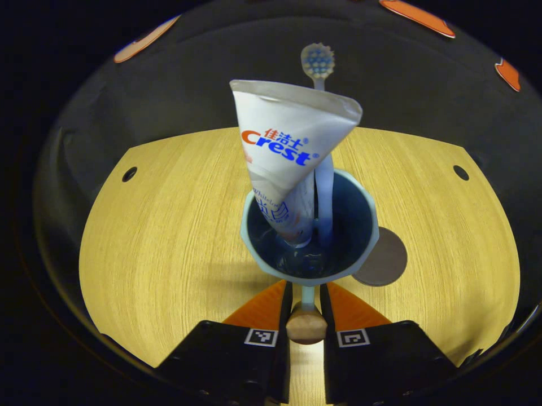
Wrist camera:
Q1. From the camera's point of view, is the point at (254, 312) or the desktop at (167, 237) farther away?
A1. The desktop at (167, 237).

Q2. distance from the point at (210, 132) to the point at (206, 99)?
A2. About 11.7 cm.

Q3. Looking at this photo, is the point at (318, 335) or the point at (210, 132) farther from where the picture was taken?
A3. The point at (210, 132).

